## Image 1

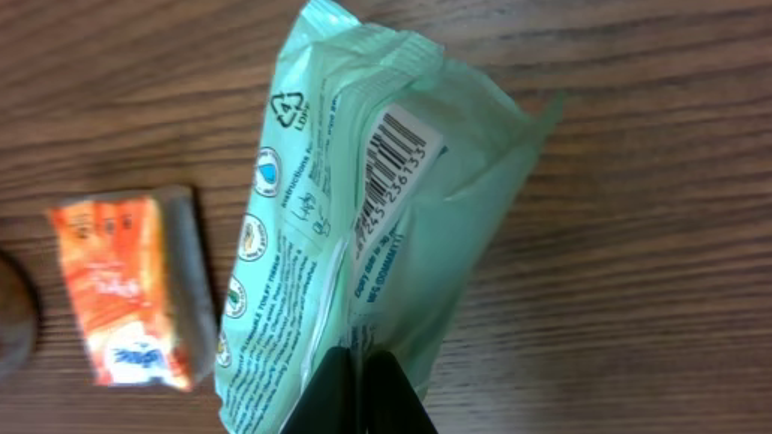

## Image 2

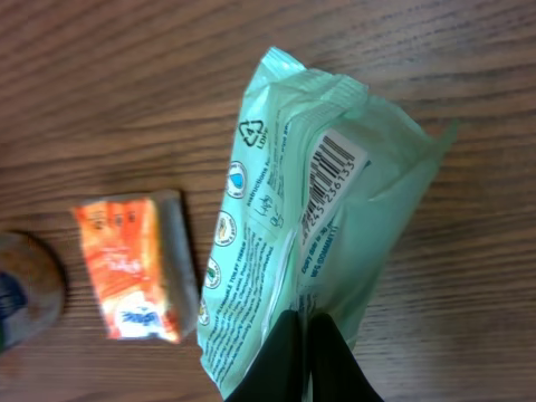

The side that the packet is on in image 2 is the left.
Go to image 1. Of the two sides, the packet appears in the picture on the left.
